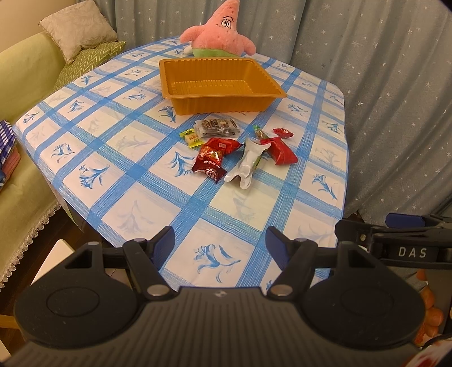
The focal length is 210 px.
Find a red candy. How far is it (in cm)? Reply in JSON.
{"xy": [280, 152], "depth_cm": 36.8}
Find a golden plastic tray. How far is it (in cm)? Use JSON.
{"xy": [198, 84], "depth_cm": 53.7}
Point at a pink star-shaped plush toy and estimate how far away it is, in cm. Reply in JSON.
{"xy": [214, 38], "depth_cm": 53.8}
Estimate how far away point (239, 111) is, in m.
0.48
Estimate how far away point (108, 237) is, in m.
0.26
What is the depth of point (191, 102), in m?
0.41
